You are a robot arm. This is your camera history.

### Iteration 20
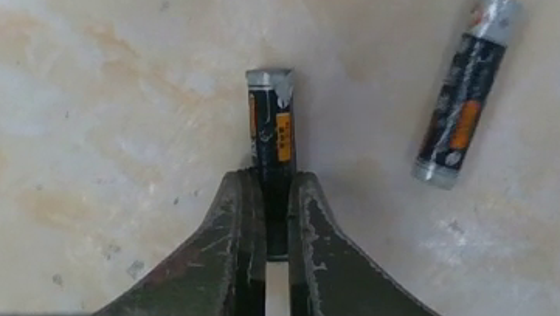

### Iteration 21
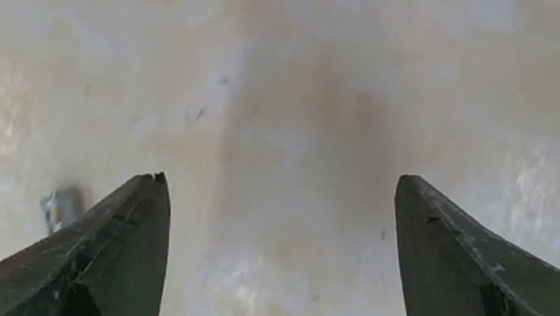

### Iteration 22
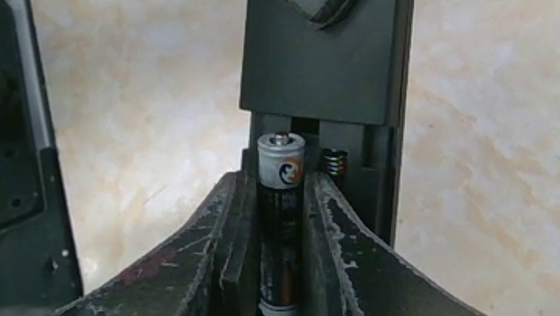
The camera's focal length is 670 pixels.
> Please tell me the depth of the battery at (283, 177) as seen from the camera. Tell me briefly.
13.5 centimeters or so.
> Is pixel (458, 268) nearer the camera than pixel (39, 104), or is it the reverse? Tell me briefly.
Pixel (458, 268), by the look of it.
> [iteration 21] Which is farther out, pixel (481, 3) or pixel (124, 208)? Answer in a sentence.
I think pixel (481, 3).
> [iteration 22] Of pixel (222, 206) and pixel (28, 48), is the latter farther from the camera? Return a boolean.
True
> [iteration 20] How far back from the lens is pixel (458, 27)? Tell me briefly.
Approximately 14.5 centimeters.
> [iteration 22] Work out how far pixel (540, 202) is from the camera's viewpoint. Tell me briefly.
Maybe 39.9 centimeters.
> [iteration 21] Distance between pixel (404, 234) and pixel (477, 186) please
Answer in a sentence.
I'd say 6.8 centimeters.
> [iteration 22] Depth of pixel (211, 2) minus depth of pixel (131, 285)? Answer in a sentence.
I'd say 42.2 centimeters.
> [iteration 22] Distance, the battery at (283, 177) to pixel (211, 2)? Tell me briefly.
roughly 39.8 centimeters
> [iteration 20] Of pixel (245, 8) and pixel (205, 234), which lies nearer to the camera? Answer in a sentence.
It's pixel (205, 234).
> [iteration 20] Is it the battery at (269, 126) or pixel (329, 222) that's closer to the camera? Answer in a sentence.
Pixel (329, 222) is closest.
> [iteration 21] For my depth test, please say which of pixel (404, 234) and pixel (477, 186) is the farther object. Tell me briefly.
Farther: pixel (477, 186)
